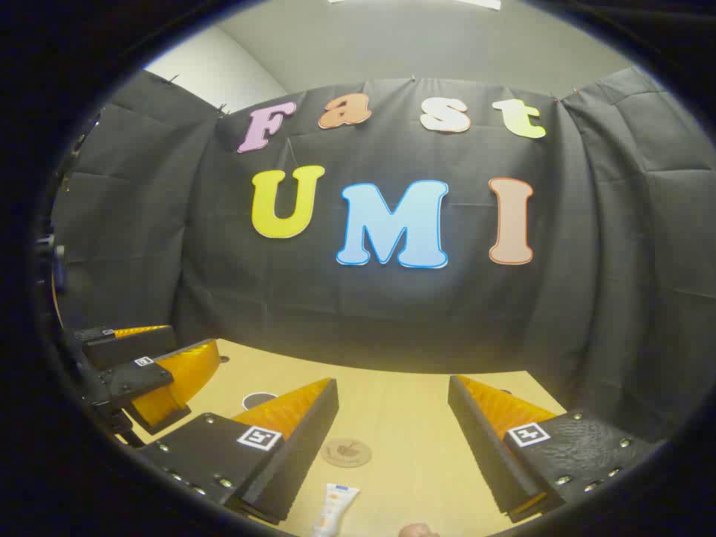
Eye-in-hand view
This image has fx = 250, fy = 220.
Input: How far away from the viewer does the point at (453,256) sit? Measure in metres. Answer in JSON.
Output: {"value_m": 0.691}
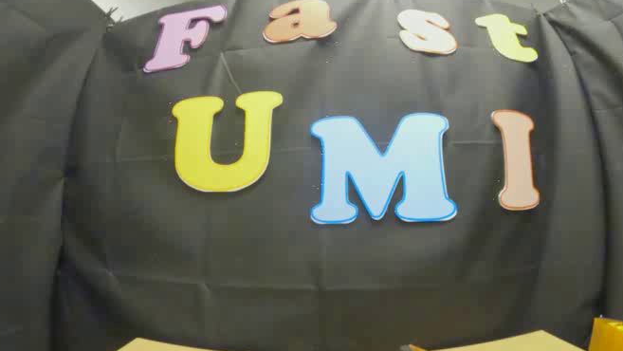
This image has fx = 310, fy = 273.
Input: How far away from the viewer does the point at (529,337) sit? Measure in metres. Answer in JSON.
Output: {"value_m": 0.555}
